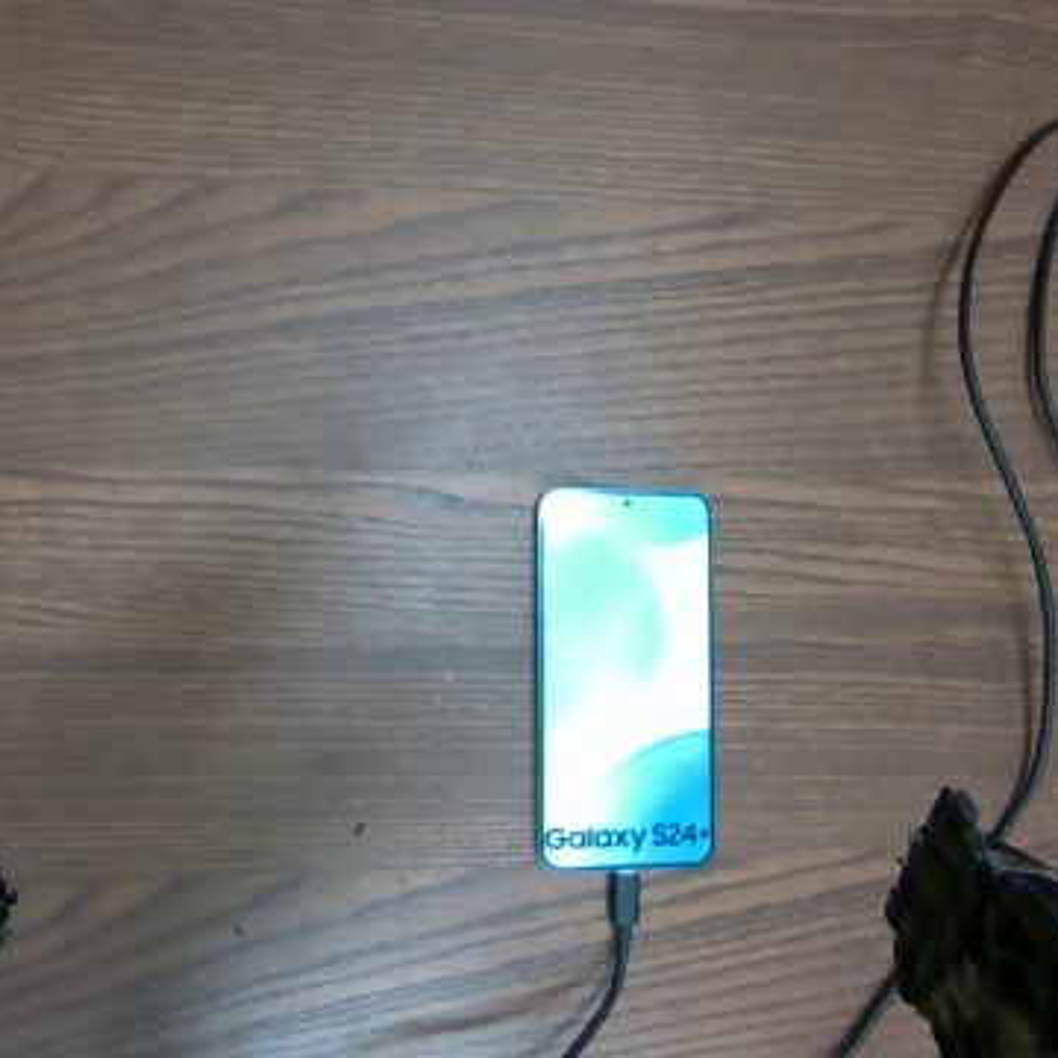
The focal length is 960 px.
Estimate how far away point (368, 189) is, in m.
0.402
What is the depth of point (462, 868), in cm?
39.4
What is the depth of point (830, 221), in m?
0.431
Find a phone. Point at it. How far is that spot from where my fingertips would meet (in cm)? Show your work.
Where the fingertips would meet: pixel (457, 868), depth: about 9.5 cm
Phone: pixel (624, 539), depth: about 40.1 cm
Forward = object depth - fingertip depth = 40.1 - 9.5 = 30.6 cm
Right of the fingertips: about 6.7 cm
Down from the fingertips: about -3.0 cm
Total distance = sqrt(forward^2 + right^2 + down^2) = sqrt(30.6^2 + 6.7^2 + (-3.0)^2) = 31.5 cm
